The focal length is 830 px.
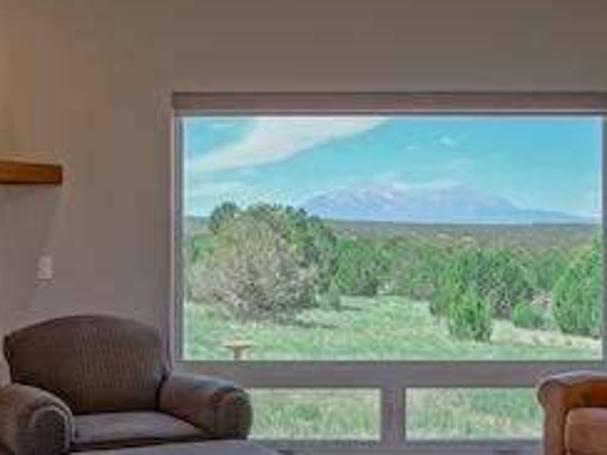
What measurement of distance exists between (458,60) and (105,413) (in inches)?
105

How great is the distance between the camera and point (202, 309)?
4555mm

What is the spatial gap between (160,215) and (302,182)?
0.82 m

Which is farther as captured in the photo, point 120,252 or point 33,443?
point 120,252

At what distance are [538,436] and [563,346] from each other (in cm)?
51

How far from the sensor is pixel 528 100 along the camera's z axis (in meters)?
4.77

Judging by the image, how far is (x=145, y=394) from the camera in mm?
3762

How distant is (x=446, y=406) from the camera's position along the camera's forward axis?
4.67 m

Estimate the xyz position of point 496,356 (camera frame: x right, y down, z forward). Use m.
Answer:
(1.01, 0.71, 4.73)

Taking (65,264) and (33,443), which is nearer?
(33,443)

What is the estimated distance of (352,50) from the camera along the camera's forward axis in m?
4.62

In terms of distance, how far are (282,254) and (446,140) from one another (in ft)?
3.60

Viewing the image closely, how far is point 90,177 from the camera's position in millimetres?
4381

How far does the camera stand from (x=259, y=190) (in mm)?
4641

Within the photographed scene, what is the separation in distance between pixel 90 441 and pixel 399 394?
196 cm

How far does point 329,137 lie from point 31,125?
1.65m

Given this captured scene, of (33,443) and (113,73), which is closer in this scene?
(33,443)

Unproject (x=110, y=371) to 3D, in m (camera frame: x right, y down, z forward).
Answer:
(-0.89, 0.67, 3.70)

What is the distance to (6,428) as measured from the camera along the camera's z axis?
10.4ft

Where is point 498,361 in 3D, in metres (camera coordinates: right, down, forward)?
(1.02, 0.73, 4.70)

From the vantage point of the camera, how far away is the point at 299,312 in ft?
15.1
